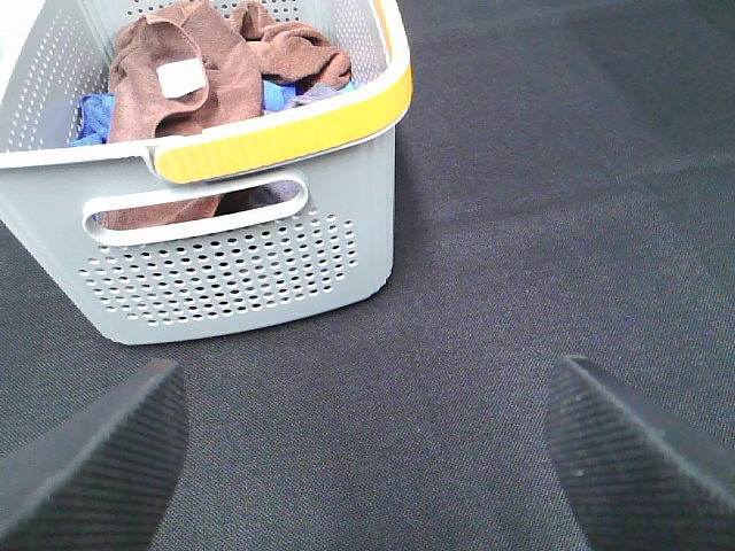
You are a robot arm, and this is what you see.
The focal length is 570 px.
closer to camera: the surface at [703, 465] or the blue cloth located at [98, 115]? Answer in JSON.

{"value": "surface at [703, 465]"}

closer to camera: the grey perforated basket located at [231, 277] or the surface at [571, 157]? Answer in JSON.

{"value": "grey perforated basket located at [231, 277]"}

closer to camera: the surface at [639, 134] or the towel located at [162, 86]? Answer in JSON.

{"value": "towel located at [162, 86]"}

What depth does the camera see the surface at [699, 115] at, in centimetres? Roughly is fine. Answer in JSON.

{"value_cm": 56}

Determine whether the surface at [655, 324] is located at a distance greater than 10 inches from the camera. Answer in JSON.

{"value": true}

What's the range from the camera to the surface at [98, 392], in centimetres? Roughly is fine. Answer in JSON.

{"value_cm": 41}

